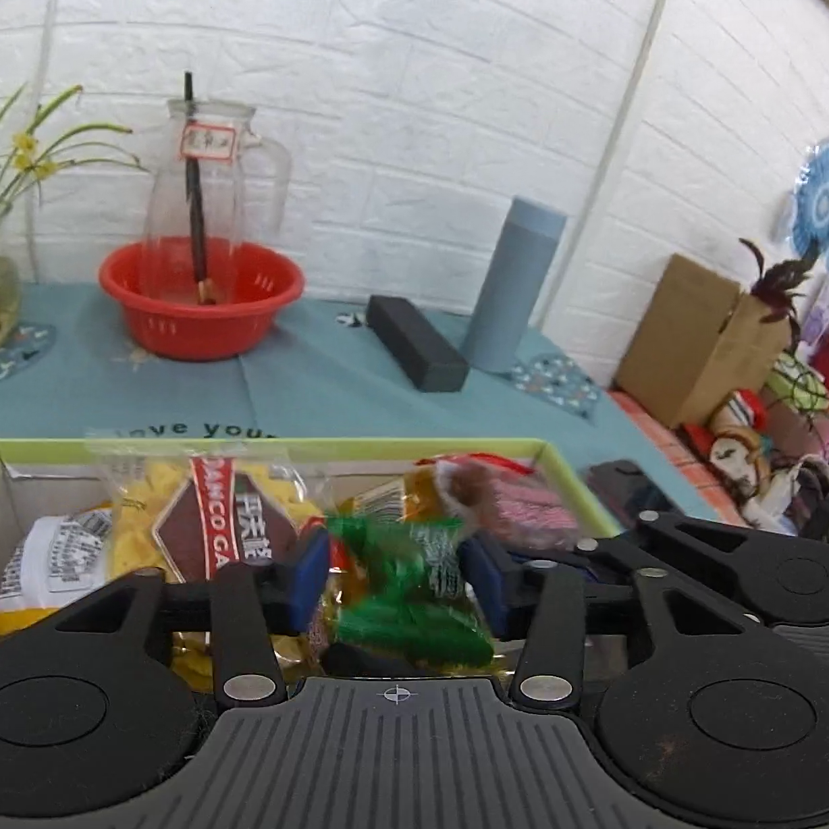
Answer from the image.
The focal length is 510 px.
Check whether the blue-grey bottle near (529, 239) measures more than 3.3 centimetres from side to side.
yes
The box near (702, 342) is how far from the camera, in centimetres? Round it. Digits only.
68
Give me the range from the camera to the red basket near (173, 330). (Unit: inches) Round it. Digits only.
14
